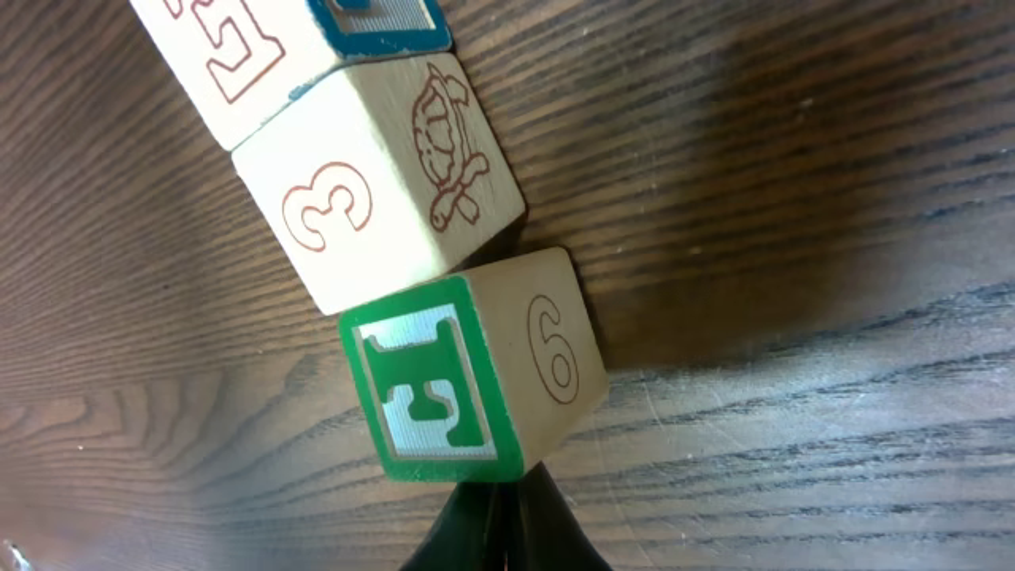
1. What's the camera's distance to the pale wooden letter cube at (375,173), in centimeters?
7.3 centimeters
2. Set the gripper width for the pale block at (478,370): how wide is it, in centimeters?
4.4 centimeters
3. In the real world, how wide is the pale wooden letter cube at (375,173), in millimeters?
41 millimeters
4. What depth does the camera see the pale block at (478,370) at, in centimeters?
7.5 centimeters
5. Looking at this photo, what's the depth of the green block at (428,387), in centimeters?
8.0 centimeters
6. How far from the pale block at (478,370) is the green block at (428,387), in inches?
0.4 inches
